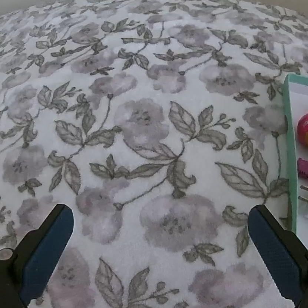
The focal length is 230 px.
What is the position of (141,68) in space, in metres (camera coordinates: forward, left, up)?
(0.318, 0.019, 0.126)

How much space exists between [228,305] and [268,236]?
0.438 ft

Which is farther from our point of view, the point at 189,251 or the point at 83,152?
the point at 83,152

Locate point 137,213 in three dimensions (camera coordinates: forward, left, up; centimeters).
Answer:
(22.1, 1.7, -5.9)

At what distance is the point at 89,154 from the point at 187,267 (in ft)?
0.540

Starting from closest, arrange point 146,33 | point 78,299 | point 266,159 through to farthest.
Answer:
point 78,299, point 266,159, point 146,33

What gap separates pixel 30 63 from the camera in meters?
0.373

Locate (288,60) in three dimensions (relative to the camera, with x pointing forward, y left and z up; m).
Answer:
(0.296, -0.215, 0.148)

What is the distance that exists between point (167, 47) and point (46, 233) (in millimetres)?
328

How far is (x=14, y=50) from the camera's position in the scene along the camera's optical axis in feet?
1.354

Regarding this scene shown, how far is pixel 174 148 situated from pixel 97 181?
9.3 cm

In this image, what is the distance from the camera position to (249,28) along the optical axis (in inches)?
13.56

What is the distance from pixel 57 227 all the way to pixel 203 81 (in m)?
0.264

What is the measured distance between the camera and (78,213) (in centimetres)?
22.7

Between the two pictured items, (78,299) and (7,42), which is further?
(7,42)

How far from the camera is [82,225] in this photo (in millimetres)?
220

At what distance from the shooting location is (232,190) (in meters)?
0.221

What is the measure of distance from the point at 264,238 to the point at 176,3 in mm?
482

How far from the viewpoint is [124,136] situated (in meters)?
0.266

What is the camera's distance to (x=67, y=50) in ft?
1.215

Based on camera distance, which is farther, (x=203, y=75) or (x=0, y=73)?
(x=0, y=73)

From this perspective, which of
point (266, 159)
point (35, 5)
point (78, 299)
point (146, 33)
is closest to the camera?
point (78, 299)

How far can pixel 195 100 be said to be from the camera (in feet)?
0.915
